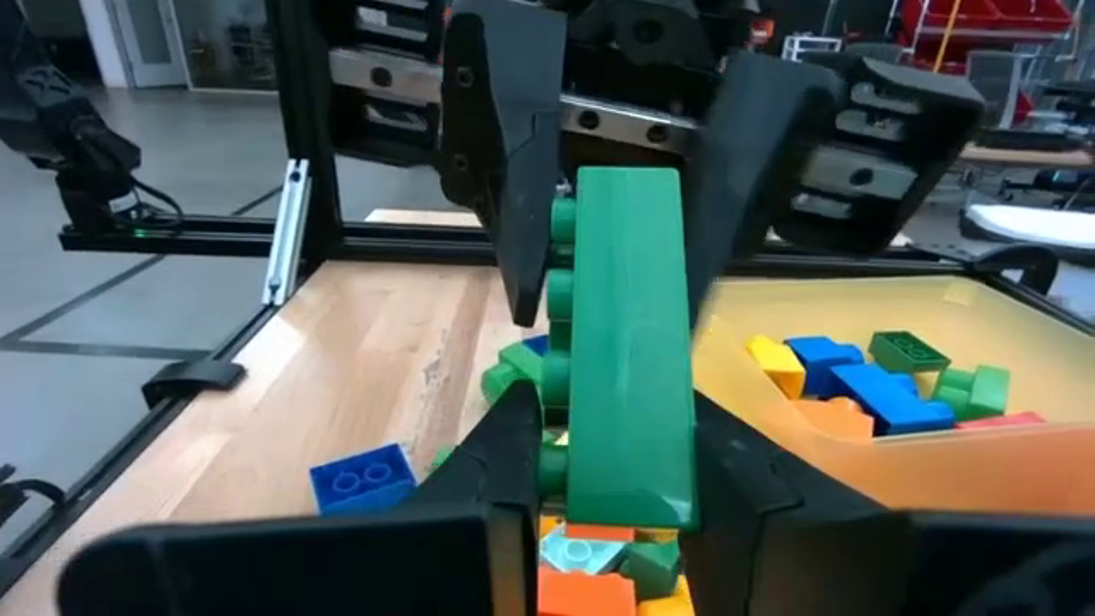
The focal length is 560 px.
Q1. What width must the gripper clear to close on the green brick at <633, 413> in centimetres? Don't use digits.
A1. Two centimetres.

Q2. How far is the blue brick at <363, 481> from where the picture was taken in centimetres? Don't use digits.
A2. Twenty-nine centimetres.

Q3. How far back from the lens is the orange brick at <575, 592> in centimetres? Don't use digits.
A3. Twenty-two centimetres.

